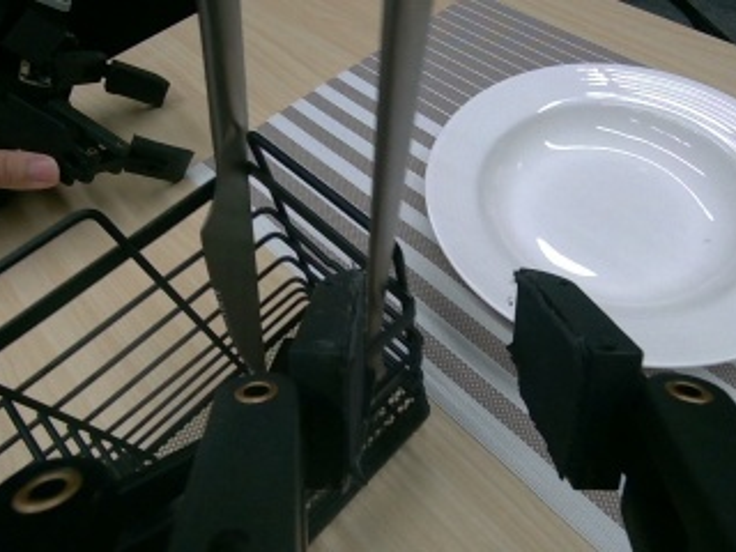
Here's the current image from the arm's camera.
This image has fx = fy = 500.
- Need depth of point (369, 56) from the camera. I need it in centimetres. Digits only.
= 40.4
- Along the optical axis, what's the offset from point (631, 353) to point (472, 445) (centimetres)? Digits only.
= 16.6
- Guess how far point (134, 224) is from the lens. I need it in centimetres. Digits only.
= 33.3
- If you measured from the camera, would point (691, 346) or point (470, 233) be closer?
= point (691, 346)
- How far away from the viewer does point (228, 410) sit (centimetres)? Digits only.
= 6.6
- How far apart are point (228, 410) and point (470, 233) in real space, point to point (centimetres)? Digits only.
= 21.2
